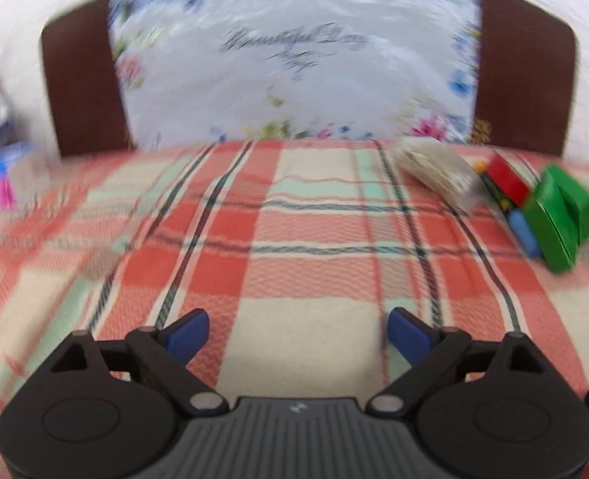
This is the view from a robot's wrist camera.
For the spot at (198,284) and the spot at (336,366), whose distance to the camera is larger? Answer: the spot at (198,284)
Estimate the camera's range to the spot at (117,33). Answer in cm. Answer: 28.2 cm
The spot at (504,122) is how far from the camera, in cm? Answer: 33.4 cm
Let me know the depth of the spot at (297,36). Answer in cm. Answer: 29.7 cm
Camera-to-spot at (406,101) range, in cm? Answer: 33.6 cm
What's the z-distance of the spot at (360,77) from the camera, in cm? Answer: 32.3 cm
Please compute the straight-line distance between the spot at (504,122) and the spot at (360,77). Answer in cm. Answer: 22.0 cm
